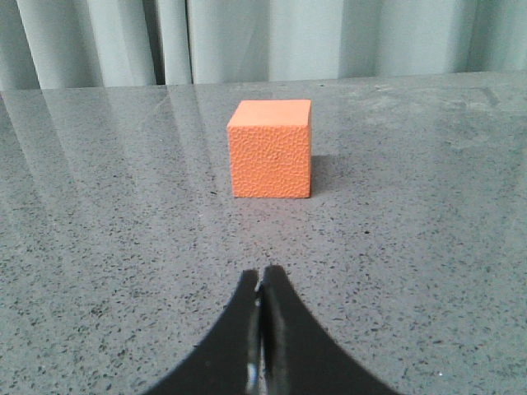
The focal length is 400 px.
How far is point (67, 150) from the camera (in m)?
0.427
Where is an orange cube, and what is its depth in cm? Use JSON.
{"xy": [269, 131], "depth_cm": 28.8}
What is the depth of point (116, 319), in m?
0.212
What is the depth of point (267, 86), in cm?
60.6
